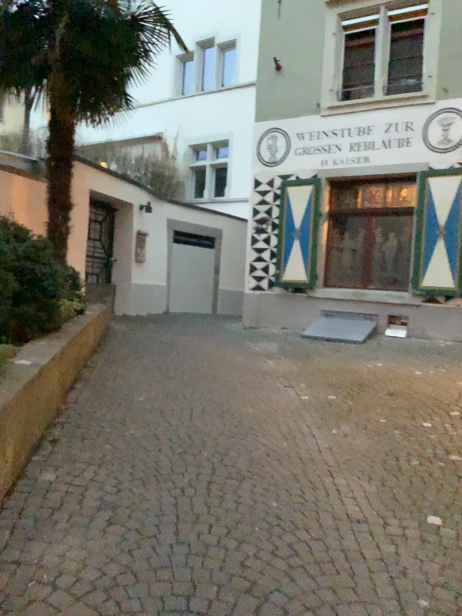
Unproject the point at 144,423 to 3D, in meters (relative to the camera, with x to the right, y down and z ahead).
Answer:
(-0.60, 0.86, 3.60)

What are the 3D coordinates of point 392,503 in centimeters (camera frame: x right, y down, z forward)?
(87, 108, 276)

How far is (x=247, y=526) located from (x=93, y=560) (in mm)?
724

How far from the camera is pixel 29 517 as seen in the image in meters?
2.25

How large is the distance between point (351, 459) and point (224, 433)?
88cm

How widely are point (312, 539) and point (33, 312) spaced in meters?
2.67

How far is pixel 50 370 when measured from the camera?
10.6 feet

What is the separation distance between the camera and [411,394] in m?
4.85

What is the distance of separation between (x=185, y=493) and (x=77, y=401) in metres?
1.56

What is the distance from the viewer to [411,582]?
209 cm

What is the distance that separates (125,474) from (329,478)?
1.19 meters

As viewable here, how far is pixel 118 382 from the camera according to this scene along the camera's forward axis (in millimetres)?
4574

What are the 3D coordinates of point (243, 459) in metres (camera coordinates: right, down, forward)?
(0.08, 0.98, 3.17)

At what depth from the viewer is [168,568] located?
2018 mm

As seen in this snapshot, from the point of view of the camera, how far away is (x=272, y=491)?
9.14 feet

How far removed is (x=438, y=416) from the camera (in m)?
4.23

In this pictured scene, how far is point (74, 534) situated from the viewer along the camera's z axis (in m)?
2.16
